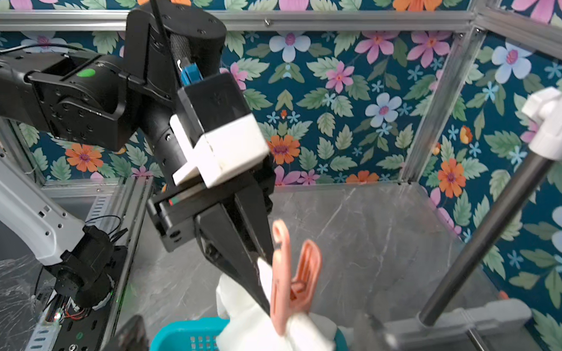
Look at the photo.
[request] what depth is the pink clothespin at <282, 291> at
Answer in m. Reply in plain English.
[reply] The z-distance from the camera to the pink clothespin at <282, 291> is 0.154m.
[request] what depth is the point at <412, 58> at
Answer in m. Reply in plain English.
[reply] The z-distance from the camera to the point at <412, 58> is 0.682m.
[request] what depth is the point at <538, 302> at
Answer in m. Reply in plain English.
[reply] The z-distance from the camera to the point at <538, 302> is 0.567m.
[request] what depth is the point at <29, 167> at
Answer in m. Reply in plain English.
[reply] The z-distance from the camera to the point at <29, 167> is 0.669m.
